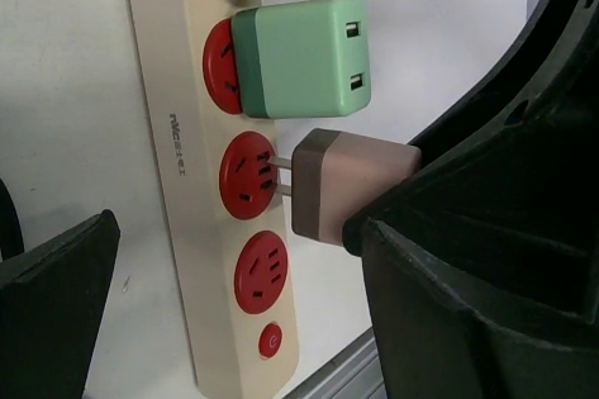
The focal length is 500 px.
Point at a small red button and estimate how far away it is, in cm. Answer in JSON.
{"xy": [269, 341], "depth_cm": 22.6}
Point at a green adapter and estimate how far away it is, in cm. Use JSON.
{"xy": [304, 58], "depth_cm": 17.1}
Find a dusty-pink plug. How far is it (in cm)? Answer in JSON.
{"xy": [342, 185], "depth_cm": 18.3}
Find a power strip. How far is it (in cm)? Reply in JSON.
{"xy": [186, 128], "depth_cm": 18.9}
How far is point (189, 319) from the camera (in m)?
0.223
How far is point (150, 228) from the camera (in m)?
0.209
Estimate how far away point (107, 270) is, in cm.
14.1
